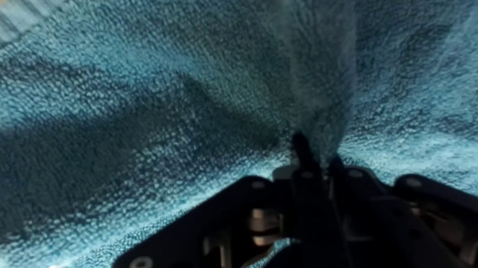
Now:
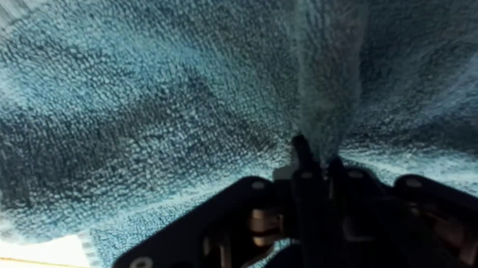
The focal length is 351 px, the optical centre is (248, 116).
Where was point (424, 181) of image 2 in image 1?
on the gripper
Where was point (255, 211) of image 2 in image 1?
on the gripper
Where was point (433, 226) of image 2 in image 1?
on the gripper
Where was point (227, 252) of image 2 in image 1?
on the gripper
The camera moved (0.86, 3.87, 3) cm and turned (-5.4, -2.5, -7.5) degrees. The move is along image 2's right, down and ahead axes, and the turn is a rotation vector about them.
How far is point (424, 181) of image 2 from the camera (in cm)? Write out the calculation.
Same point in image 1: it moves with the camera, so can't triangulate
Depth ~ 12.0 cm
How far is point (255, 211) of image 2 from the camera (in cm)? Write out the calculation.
Same point in image 1: it moves with the camera, so can't triangulate
Depth ~ 11.5 cm
